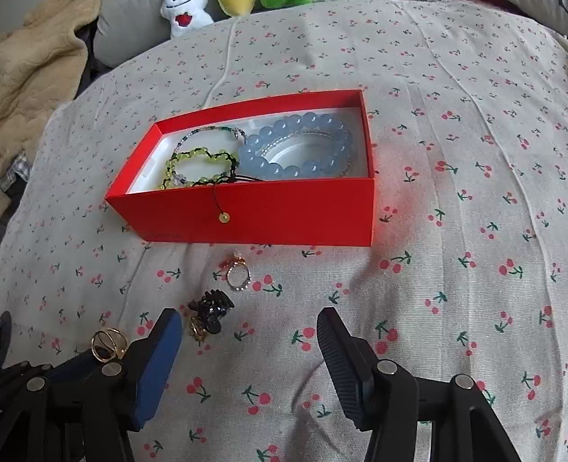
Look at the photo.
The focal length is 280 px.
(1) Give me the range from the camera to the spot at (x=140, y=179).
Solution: about 200 mm
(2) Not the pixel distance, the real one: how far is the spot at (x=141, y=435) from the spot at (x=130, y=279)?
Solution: about 122 mm
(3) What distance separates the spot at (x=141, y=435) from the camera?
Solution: about 116 mm
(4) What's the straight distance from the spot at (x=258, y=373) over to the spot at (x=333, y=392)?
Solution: about 41 mm
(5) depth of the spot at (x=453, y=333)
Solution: about 121 mm
